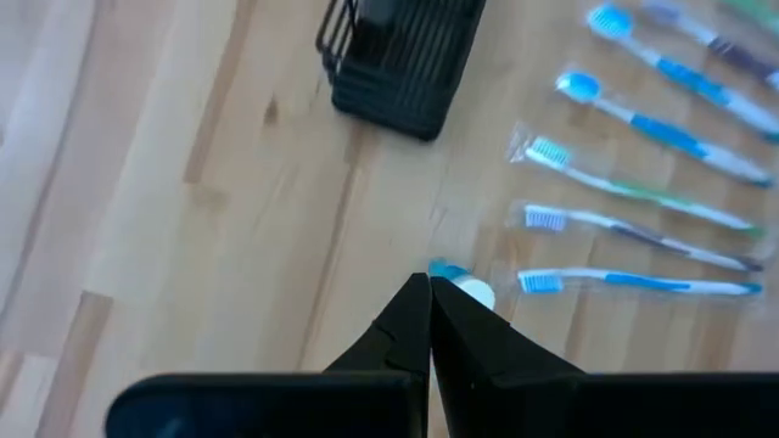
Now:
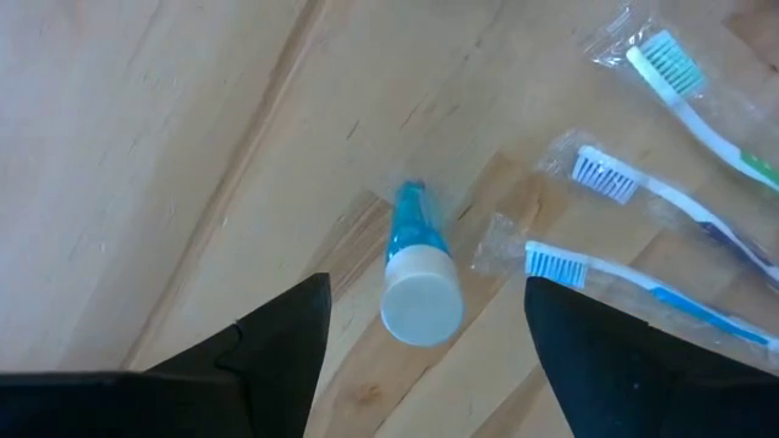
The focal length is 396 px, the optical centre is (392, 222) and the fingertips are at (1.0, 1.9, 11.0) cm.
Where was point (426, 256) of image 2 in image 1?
[469, 276]
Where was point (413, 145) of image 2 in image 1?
[428, 237]
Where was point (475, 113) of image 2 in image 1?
[458, 209]
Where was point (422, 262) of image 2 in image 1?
[470, 278]
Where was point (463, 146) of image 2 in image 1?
[458, 229]
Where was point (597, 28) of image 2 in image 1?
[505, 146]
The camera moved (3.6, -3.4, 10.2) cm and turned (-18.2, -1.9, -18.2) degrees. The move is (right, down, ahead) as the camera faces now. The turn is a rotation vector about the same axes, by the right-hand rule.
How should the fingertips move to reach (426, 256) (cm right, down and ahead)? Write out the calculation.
In image 1: (469, 276)
Lens distortion: small
Corrected for the turn = (469, 276) rotated by (18.2, 1.9, 18.2) degrees = (482, 175)
Disparity in y = 175 − 256 = -81 px
Pixels from centre = 175 − 222 = -47 px
Depth = (focal length × move down − pixels from centre × move ahead) / disparity = (396 × (-3.4) − (-47) × 10.2) / (-81) = (-1346.4 − (-479.4)) / (-81) = -867 / (-81) = 10.7 cm
Right of the camera = (x − centre x) × depth / focal length = (426 − 392) × 10.7 / 396 = 0.9 cm
Down from the camera = (y − centre y) × depth / focal length = (256 − 222) × 10.7 / 396 = 0.9 cm
From the fingertips = (right, down, depth) − fingertips = (0.9, 0.9, 10.7) − (1.0, 1.9, 11.0) = (-0.1, -1.0, -0.3) cm
Would the fingertips close on that exact spot? yes
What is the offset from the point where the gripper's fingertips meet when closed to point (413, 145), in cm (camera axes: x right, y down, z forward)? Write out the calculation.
In image 1: (428, 237)
Lens distortion: small
Corrected for the turn = (428, 237) rotated by (18.2, 1.9, 18.2) degrees = (456, 124)
Disparity in x = 456 − 413 = 43 px
Pixels from centre = 456 − 392 = 64 px
Depth = (focal length × move right − pixels from centre × move ahead) / disparity = (396 × 3.6 − 64 × 10.2) / 43 = (1425.6 − 652.8) / 43 = 772.8 / 43 = 18.0 cm
Right of the camera = (x − centre x) × depth / focal length = (413 − 392) × 18.0 / 396 = 1.0 cm
Down from the camera = (y − centre y) × depth / focal length = (145 − 222) × 18.0 / 396 = -3.5 cm
From the fingertips = (right, down, depth) − fingertips = (1.0, -3.5, 18.0) − (1.0, 1.9, 11.0) = (0.0, -5.4, 7.0) cm
Would the fingertips close on that exact spot? no
